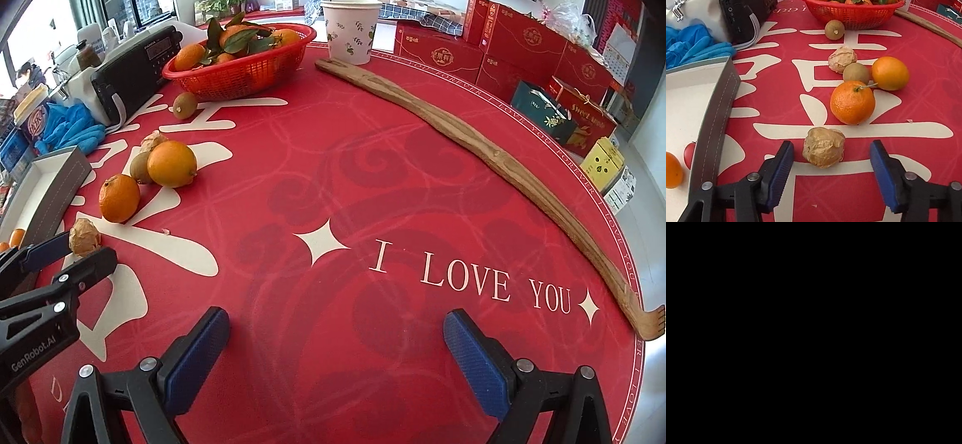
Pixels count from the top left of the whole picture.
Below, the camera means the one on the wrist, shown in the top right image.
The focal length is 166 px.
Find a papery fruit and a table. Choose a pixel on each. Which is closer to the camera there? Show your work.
Papery fruit: at (824, 147), depth ≈ 10.1 cm
Table: at (930, 69), depth ≈ 17.9 cm
Depths: 10.1 < 17.9
Closer to the camera: papery fruit
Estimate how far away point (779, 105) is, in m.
0.150
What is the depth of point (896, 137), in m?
0.129
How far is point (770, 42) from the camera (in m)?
0.212
